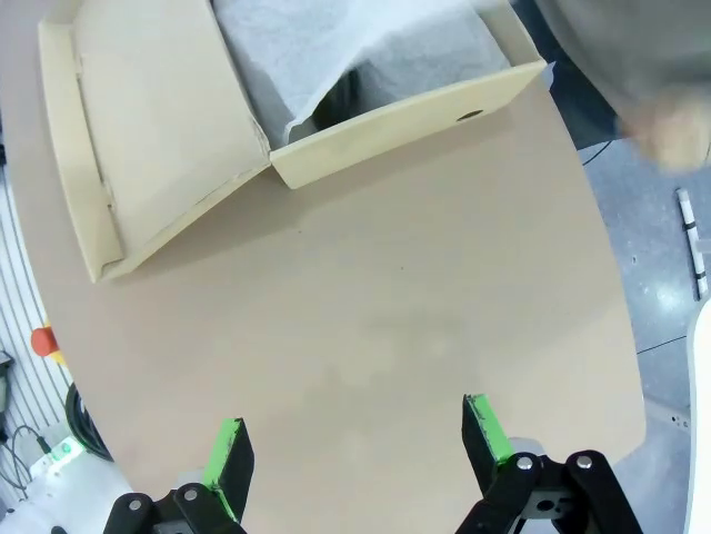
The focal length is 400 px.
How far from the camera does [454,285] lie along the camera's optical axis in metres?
0.366

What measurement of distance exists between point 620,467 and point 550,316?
1.486 m

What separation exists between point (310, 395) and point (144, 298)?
0.614 ft

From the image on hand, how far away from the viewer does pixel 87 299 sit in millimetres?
359

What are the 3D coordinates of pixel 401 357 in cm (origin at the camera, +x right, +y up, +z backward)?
(4.3, -7.5, -36.8)

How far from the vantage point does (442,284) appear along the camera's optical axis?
0.365 meters

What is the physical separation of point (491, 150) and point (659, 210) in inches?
55.40

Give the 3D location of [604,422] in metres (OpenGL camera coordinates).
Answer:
(0.284, -0.166, -0.378)

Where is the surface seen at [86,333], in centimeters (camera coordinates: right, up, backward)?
(-28.6, -6.1, -36.1)

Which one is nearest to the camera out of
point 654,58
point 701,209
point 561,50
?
point 654,58

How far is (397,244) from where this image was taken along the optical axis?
363 mm

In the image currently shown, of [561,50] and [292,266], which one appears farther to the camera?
[561,50]

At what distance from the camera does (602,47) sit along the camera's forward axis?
1.236ft

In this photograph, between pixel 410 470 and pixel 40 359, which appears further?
pixel 40 359

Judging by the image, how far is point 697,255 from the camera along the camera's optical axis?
4.030ft

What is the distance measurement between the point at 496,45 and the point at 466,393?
312mm

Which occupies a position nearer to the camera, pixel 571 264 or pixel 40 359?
pixel 571 264

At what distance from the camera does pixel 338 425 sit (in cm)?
37.1

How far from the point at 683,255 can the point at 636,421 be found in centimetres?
137.7

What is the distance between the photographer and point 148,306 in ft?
1.182

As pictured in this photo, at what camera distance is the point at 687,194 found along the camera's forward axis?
1229 millimetres

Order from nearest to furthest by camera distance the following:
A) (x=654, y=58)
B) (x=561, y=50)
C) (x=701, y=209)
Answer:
(x=654, y=58) < (x=561, y=50) < (x=701, y=209)

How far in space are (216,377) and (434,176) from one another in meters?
0.281
